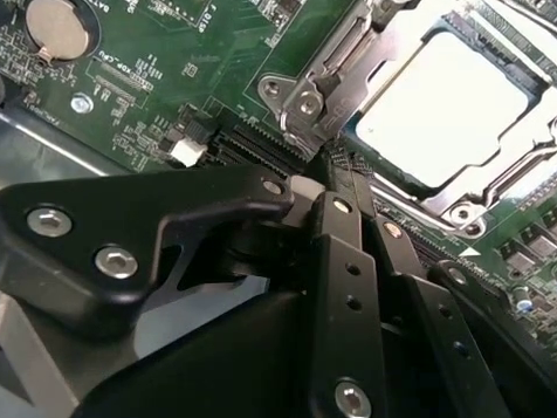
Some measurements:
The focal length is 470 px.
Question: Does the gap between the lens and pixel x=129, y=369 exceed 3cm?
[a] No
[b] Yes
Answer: b

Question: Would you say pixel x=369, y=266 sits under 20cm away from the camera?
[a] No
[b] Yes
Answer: b

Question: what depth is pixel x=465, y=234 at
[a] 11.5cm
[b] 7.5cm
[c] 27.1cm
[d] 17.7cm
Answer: d

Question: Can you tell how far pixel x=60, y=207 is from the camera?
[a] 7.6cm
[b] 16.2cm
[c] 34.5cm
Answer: a

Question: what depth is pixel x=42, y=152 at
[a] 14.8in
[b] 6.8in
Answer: b

